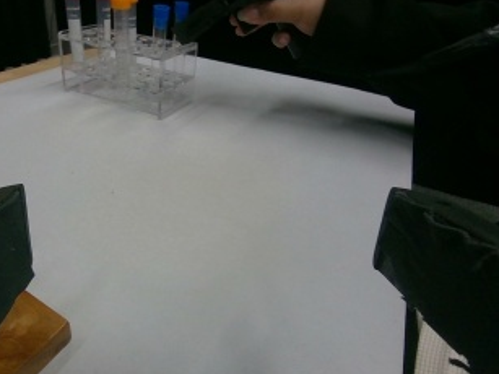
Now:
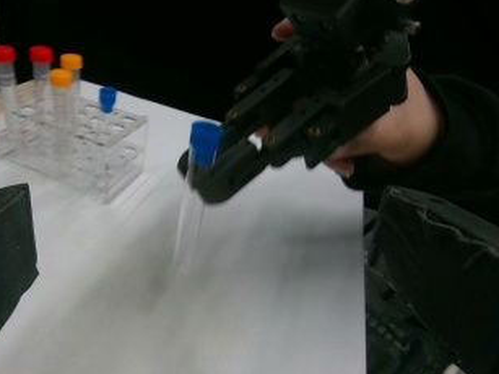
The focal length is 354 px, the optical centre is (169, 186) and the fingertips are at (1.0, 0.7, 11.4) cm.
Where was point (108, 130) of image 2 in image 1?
[161, 51]
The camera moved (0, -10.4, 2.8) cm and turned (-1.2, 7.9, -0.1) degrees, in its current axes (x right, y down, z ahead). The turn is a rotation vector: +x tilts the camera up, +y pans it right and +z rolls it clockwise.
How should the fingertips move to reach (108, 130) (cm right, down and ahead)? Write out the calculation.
Same point in image 1: (161, 51)
Lens distortion: small
With the camera's turn undone = (161, 51) rotated by (1.2, -7.9, 0.1) degrees = (112, 41)
Disparity in y = 41 - 130 = -89 px
Pixels from centre = 41 - 186 = -145 px
Depth = (focal length * move down - pixels from centre * move ahead) / disparity = (354 * (-10.4) - (-145) * 2.8) / (-89) = (-3681.6 - (-406)) / (-89) = -3275.6 / (-89) = 36.8 cm
Right of the camera = (x - centre x) * depth / focal length = (108 - 169) * 36.8 / 354 = -6.3 cm
Down from the camera = (y - centre y) * depth / focal length = (130 - 186) * 36.8 / 354 = -5.8 cm
From the fingertips = (right, down, depth) - fingertips = (-6.3, -5.8, 36.8) - (1.0, 0.7, 11.4) = (-7.3, -6.5, 25.4) cm
Would the fingertips close on that exact spot? no
